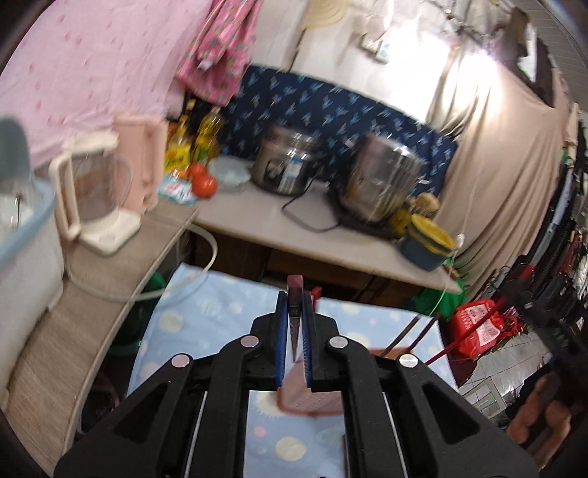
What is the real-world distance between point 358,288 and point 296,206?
1.423ft

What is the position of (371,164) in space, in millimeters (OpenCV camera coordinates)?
(277, -265, 753)

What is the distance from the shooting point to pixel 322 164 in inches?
44.64

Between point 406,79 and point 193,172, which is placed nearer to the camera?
point 193,172

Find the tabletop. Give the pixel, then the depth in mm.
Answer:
(191, 316), 398 mm

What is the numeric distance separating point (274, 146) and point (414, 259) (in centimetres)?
69.3

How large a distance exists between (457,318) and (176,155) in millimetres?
1430

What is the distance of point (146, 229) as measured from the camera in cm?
45.8

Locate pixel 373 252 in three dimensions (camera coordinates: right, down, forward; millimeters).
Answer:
(288, 49, 784)

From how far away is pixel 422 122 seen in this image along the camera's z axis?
3.069 feet

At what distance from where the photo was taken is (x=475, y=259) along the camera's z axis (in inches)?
43.13

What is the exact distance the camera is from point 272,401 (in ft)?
1.01

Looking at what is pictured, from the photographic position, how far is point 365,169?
30.30 inches

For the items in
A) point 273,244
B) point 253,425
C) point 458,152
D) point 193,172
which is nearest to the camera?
point 253,425

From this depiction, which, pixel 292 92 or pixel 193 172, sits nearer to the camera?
pixel 193 172

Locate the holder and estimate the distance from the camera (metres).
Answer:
(312, 398), 0.250 metres

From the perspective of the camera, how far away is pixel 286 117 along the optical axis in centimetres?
97.8

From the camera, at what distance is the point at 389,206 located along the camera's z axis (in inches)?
32.72

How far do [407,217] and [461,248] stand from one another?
0.59m
